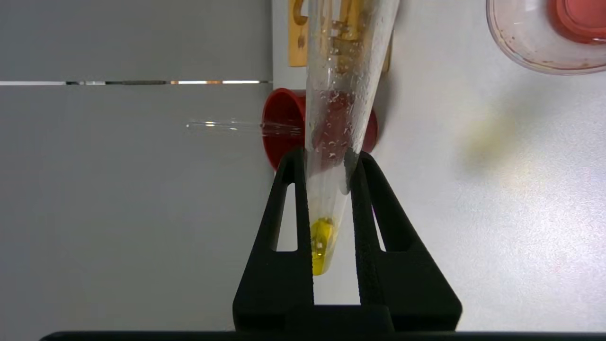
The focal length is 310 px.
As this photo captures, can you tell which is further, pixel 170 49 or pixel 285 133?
pixel 170 49

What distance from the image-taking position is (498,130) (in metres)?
0.213

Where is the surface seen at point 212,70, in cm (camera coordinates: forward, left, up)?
(41.2, 11.8, 13.2)

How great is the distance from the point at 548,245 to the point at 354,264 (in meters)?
0.206

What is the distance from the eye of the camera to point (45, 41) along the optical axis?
314 millimetres

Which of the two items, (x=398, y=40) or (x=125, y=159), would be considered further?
(x=125, y=159)

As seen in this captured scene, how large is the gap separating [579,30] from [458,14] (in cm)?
7.6

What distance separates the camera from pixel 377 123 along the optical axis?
30.3 cm

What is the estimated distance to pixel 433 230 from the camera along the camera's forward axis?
271 mm

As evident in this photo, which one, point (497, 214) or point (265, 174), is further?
point (265, 174)

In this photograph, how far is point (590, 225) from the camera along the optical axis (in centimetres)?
18.1

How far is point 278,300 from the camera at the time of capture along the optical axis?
0.228 ft

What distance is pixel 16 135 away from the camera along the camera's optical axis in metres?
0.320

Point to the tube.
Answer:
(348, 71)

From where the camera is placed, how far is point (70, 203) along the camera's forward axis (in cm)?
35.9

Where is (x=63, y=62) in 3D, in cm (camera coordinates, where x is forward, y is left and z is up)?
(32.5, 25.5, 11.3)

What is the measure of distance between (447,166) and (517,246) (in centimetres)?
7.5

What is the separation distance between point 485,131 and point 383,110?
9.5cm
